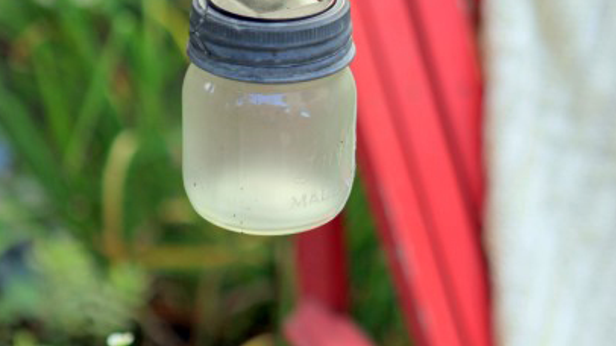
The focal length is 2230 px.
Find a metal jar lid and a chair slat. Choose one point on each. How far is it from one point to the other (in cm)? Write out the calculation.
Metal jar lid: pixel (270, 28), depth ≈ 111.0 cm
Chair slat: pixel (413, 105), depth ≈ 184.8 cm
Offset across the image ≈ 7.6 cm
Depth offset = 184.8 − 111.0 = 73.8 cm
Distance = √(offset across the image² + depth offset²) = √(7.6² + 73.8²) = 74.2 cm
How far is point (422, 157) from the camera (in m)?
1.836
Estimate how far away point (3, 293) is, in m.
2.265
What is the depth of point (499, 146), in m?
1.886
